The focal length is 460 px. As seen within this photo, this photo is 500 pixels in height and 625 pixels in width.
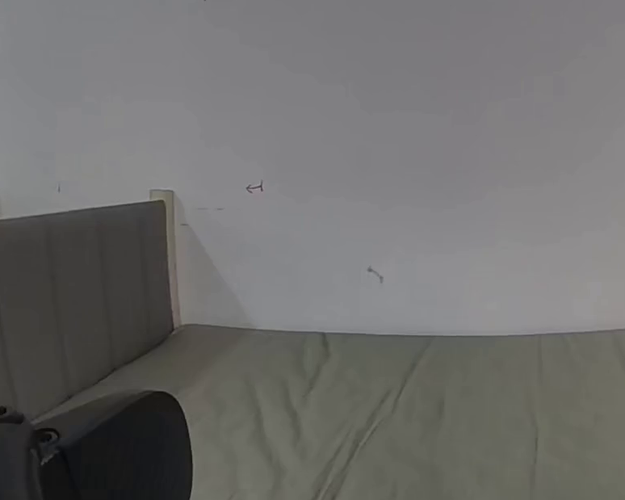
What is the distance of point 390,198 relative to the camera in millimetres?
1181

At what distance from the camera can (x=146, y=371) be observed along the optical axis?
3.329ft

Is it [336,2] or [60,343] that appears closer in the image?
[60,343]

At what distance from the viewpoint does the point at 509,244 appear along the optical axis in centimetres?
112.7

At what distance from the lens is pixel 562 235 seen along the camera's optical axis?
3.575 feet

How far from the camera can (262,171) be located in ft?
4.103

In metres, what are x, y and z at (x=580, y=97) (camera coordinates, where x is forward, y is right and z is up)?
(1.015, 0.698, 0.399)

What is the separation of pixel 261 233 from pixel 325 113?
1.213 ft

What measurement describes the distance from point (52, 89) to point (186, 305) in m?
0.859

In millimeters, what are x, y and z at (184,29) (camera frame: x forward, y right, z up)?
(1245, -411, 623)

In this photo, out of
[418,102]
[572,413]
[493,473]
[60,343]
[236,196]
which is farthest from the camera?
[236,196]

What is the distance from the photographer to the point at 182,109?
1.281m

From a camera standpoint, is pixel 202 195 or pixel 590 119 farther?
pixel 202 195

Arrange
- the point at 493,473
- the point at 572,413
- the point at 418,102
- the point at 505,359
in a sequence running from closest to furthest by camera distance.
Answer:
the point at 493,473, the point at 572,413, the point at 505,359, the point at 418,102

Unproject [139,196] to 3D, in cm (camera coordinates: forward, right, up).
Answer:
(135.5, -53.2, 14.4)

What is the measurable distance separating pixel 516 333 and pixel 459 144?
1.770ft

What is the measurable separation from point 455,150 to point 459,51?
0.268m

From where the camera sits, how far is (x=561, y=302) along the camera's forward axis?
1117mm

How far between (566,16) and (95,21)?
146.2 centimetres

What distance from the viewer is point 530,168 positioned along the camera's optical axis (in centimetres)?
108.1

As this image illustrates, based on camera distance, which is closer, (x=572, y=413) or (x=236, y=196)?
(x=572, y=413)

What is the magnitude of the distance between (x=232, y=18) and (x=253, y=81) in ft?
0.666

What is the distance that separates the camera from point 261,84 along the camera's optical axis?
3.982 feet
